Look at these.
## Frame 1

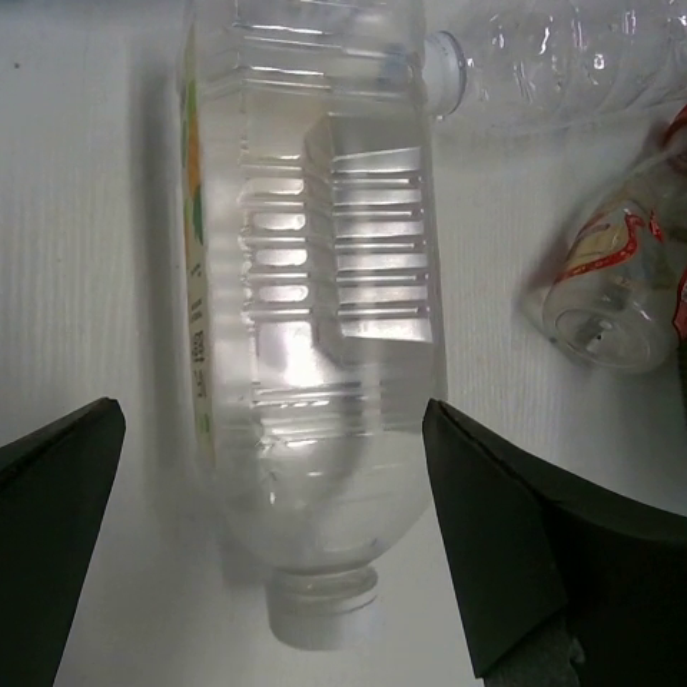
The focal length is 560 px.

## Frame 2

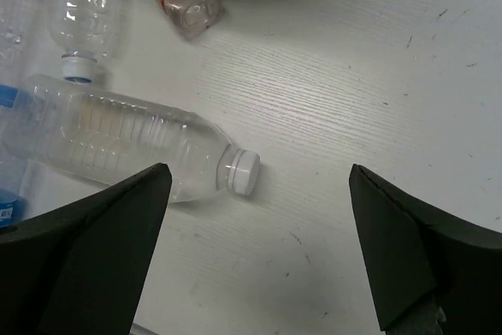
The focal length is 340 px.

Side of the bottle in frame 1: right.
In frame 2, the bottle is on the left.
